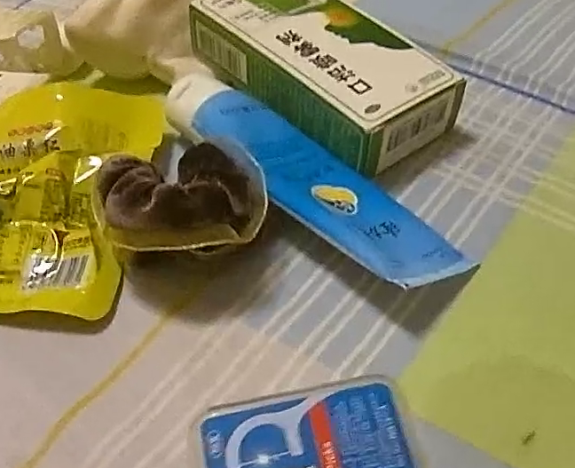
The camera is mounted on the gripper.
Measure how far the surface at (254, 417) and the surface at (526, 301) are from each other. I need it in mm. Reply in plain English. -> Straight-line distance, the surface at (254, 417) to the surface at (526, 301): 108 mm.
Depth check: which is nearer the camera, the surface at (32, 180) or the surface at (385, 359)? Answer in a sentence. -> Of the surface at (32, 180) and the surface at (385, 359), the shallower in depth is the surface at (385, 359).
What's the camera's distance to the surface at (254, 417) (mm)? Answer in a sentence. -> The photo places the surface at (254, 417) at a depth of 156 mm.
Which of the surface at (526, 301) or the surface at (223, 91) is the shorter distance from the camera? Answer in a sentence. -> In the comparison between the surface at (526, 301) and the surface at (223, 91), the closer to the camera is the surface at (526, 301).
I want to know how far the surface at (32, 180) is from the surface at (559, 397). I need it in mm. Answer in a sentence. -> Going straight from the surface at (32, 180) to the surface at (559, 397) covers 202 mm.
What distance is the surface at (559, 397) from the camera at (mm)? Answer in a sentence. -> The surface at (559, 397) is at a depth of 186 mm.
